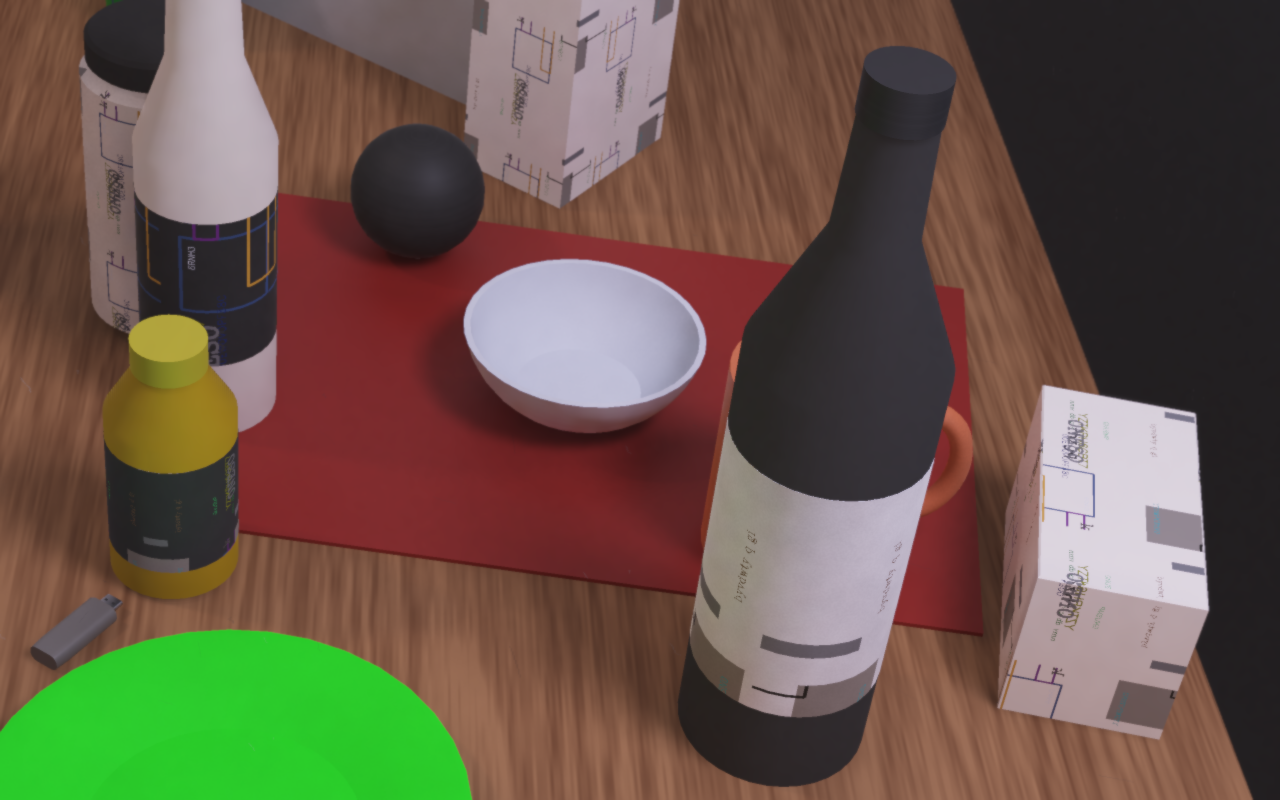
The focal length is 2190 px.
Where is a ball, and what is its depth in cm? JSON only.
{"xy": [417, 191], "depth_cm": 105.5}
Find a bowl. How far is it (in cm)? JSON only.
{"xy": [583, 343], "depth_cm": 105.1}
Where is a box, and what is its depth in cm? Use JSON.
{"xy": [1102, 564], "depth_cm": 86.5}
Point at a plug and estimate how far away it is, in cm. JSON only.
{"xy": [76, 631], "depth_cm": 86.8}
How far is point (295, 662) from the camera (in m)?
0.858
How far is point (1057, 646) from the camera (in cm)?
87.6
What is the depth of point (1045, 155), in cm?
192.7
